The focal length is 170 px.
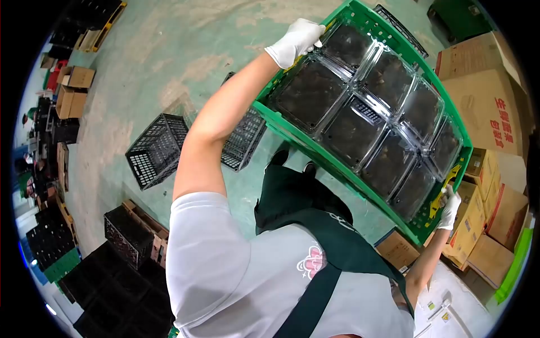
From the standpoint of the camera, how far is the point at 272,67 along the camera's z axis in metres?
0.234

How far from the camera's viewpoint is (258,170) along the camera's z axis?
51.62 inches

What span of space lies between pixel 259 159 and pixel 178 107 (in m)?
0.818

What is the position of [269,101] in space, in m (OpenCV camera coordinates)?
(-0.014, -0.153, 0.348)

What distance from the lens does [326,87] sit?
1.143 ft

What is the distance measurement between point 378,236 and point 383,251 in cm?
15.6

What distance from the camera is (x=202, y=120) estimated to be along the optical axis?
223mm

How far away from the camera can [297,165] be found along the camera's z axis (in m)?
1.314

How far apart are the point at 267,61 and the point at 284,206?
32.6 cm

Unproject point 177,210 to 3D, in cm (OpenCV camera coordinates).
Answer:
(-11.7, 4.4, 17.8)

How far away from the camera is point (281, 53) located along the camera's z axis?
22.5 centimetres

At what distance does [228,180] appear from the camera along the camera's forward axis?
123.4 cm

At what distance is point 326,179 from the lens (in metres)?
1.298

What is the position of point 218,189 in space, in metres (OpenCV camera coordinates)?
(-0.073, 0.021, 0.212)

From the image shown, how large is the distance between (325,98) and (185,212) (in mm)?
350

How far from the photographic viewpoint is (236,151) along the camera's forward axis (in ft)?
4.188
